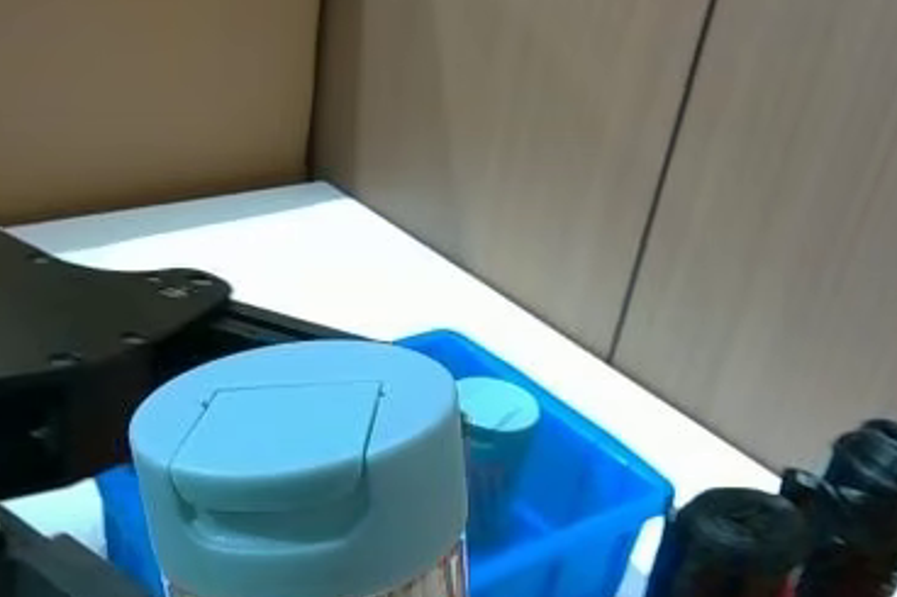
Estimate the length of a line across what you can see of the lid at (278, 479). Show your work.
Actual span ≈ 4.4 cm
Endpoints: (141, 499), (462, 453)
Span in pixels = √((462 − 141)² + (499 − 453)²) = 324 px
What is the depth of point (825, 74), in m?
0.52
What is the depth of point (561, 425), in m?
0.50
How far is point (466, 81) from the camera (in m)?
0.74
